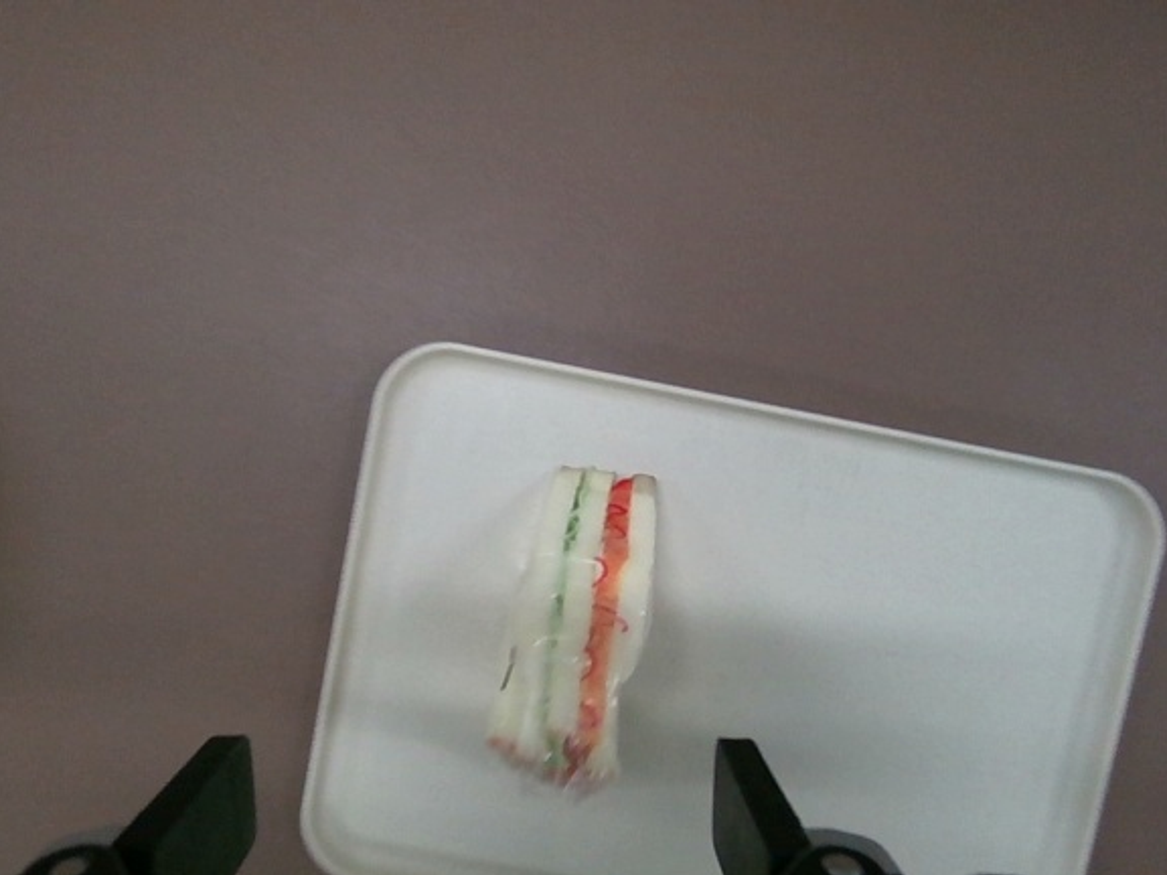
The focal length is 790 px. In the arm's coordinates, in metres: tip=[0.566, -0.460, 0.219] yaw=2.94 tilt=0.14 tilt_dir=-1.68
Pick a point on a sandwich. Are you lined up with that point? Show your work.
Sandwich: at (582, 628)
Going straight down, the gripper lands at: (522, 608)
Error right in the picture ≈ 0.025 m
Error up in the picture ≈ -0.006 m
Picture right, in the arm's axes = (cos(yaw), sin(yaw)) = (cos(2.94), sin(2.94)) = (-0.980, 0.200)
Picture up, in the arm's axes = (-sin(yaw), cos(yaw)) = (-0.200, -0.980)
Move = error right × picture right + error up × picture up = 0.025 × (-0.980, 0.200) + (-0.006) × (-0.200, -0.980) = (-0.023, 0.011) m
Target = tip + move = (0.566, -0.460) + (-0.023, 0.011) = (0.543, -0.449) m
Length of the move = √((-0.023)² + 0.011²) = 0.025 m
Lined up (within 0.02 m)? 0.025 ≥ 0.02, so no
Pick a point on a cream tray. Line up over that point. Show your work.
Cream tray: at (870, 608)
Going straight down, the gripper lands at: (522, 608)
Error right in the picture ≈ 0.168 m
Error up in the picture ≈ -0.011 m
Picture right, in the arm's axes = (cos(yaw), sin(yaw)) = (cos(2.94), sin(2.94)) = (-0.980, 0.200)
Picture up, in the arm's axes = (-sin(yaw), cos(yaw)) = (-0.200, -0.980)
Move = error right × picture right + error up × picture up = 0.168 × (-0.980, 0.200) + (-0.011) × (-0.200, -0.980) = (-0.162, 0.044) m
Target = tip + move = (0.566, -0.460) + (-0.162, 0.044) = (0.404, -0.416) m
Length of the move = √((-0.162)² + 0.044²) = 0.168 m
Lined up before the move (within 0.02 m)? 0.168 ≥ 0.02, so no
